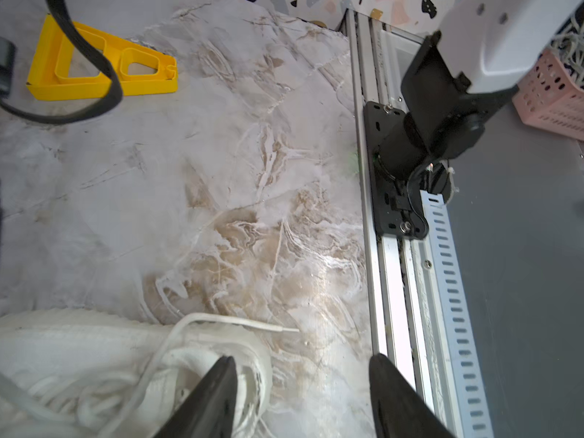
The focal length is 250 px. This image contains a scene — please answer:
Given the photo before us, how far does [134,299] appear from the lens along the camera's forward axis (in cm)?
20.9

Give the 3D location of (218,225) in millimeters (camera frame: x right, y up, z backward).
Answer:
(-73, -7, -252)

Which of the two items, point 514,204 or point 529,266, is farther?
point 514,204

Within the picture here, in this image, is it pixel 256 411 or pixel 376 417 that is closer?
pixel 376 417

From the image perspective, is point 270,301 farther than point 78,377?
Yes

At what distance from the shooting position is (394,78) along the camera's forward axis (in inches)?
16.85

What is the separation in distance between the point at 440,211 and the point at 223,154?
0.985ft

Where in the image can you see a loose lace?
[230, 322]

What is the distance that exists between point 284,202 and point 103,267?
174mm

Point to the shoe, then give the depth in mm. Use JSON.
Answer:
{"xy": [71, 360], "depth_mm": 157}

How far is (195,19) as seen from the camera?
0.355m

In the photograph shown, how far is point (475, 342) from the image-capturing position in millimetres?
278

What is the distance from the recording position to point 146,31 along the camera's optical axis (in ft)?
1.059

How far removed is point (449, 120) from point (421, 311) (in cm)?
19.2

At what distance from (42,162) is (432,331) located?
419 millimetres

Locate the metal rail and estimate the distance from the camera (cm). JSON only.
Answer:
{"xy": [393, 265], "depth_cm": 28.8}

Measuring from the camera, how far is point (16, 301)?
190 mm

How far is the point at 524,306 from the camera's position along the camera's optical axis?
1.045 ft

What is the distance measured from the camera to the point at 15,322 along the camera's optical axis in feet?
0.563

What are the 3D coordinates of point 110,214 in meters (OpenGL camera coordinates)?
(-0.163, 0.003, -0.230)
